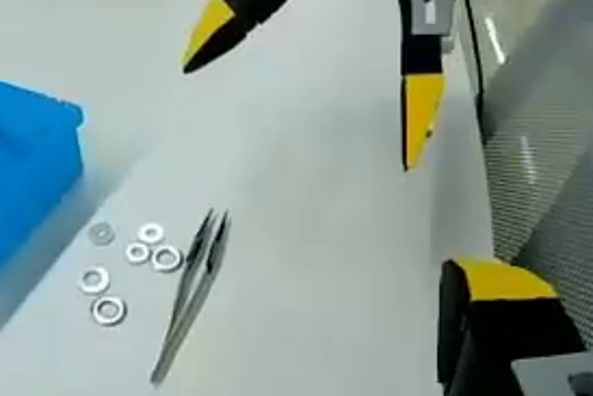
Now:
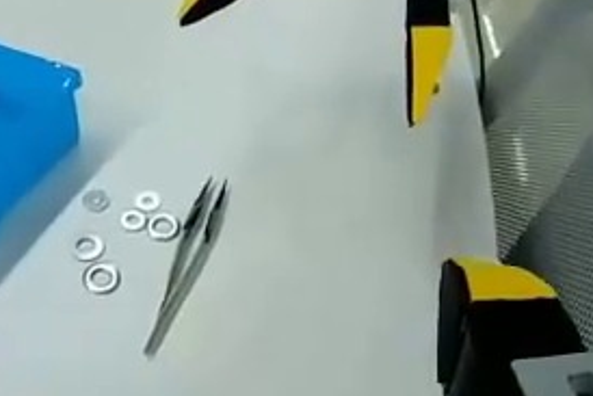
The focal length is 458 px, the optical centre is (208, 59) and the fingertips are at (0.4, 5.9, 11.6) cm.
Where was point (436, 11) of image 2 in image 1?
[429, 57]
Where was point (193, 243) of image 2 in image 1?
[196, 274]
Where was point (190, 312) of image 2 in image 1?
[195, 341]
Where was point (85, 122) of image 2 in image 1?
[88, 157]
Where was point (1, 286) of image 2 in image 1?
[11, 319]
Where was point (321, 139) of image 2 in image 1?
[319, 169]
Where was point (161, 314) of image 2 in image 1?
[166, 344]
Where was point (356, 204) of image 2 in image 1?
[354, 231]
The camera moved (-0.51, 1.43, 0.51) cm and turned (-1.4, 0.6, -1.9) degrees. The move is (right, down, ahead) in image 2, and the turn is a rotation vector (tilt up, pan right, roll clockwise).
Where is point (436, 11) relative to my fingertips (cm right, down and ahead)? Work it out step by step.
Same point in image 1: (429, 57)
Lens distortion: too large to triangulate
Estimated depth ≈ 20.9 cm
Right of the camera ≈ 11.4 cm
Down from the camera ≈ -2.4 cm
Offset = (right, down, depth) - fingertips = (11.4, -2.4, 20.9) - (0.4, 5.9, 11.6) = (11.0, -8.3, 9.3) cm
Between the fingers? no
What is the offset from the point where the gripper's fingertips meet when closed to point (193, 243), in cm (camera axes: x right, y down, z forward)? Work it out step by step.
Same point in image 1: (196, 274)
Lens distortion: too large to triangulate
Estimated depth ≈ 23.8 cm
Right of the camera ≈ -0.8 cm
Down from the camera ≈ 10.2 cm
Offset = (right, down, depth) - fingertips = (-0.8, 10.2, 23.8) - (0.4, 5.9, 11.6) = (-1.2, 4.3, 12.2) cm
Between the fingers? no
